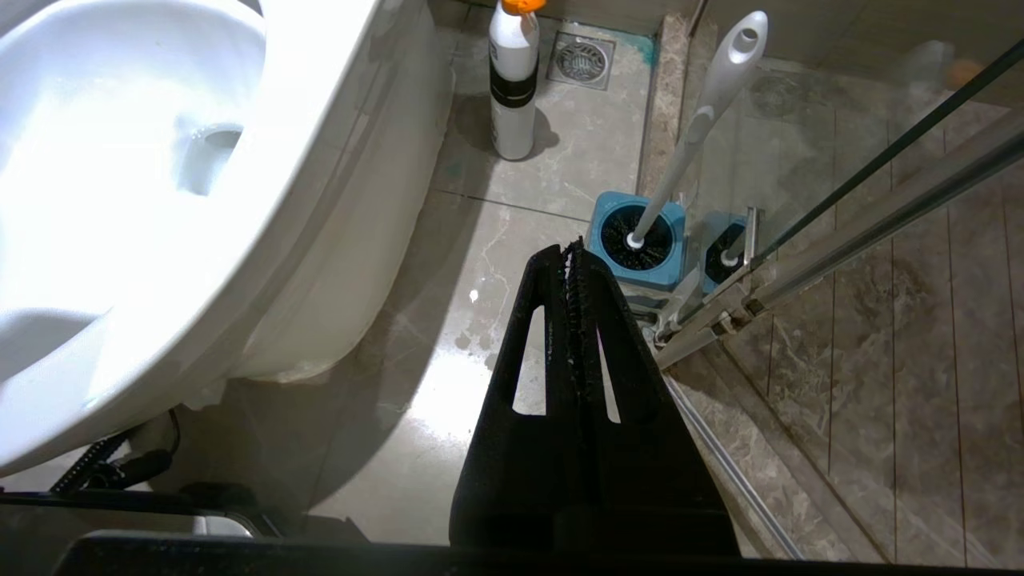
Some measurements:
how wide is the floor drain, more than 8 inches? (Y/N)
N
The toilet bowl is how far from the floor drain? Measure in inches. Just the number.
25.3
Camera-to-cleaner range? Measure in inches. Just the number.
24.3
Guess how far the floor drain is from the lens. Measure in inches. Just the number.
32.7
